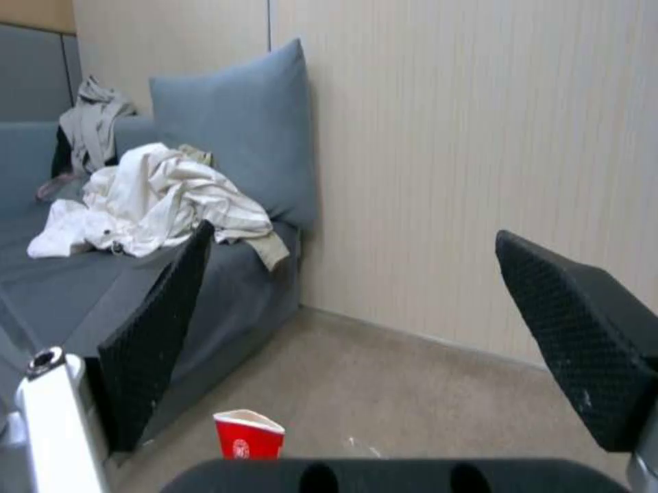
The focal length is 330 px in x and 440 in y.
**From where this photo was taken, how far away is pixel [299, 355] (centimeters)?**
I'd estimate 102.9cm.

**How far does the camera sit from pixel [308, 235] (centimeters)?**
Pixel [308, 235] sits about 121.3cm away.

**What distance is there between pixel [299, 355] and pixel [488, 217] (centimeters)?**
The distance is about 62.3cm.

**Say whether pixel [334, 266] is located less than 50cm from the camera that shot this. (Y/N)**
N.

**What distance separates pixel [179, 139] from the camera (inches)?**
Pixel [179, 139] sits about 46.1in away.

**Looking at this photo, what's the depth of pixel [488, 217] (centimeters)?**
About 92.3cm.

